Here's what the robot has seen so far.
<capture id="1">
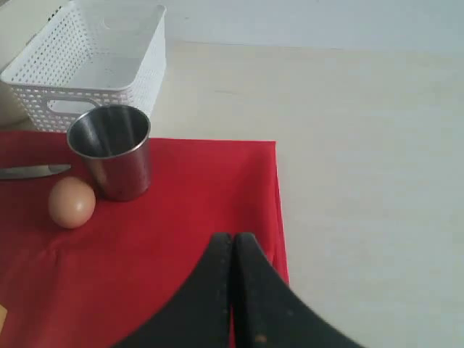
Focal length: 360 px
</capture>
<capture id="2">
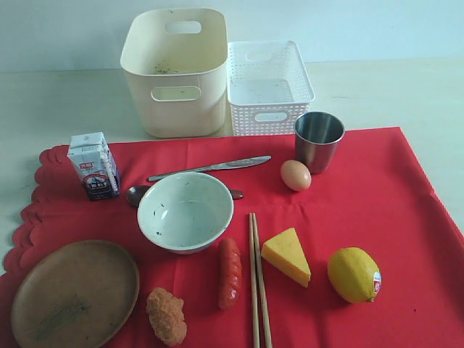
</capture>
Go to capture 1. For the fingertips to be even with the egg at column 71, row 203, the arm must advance 20.3 cm.
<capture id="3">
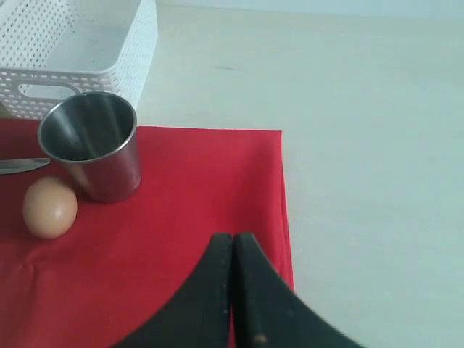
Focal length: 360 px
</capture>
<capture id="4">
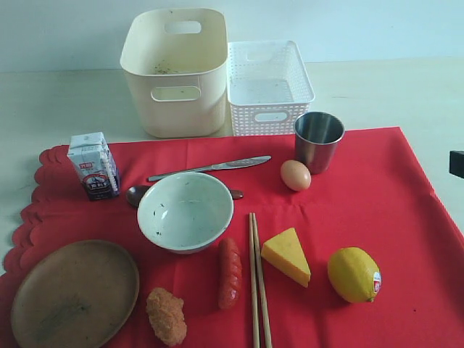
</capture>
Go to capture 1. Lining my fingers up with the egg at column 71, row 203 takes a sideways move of 14.7 cm to the left.
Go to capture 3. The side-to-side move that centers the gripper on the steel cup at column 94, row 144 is 13.0 cm to the left.
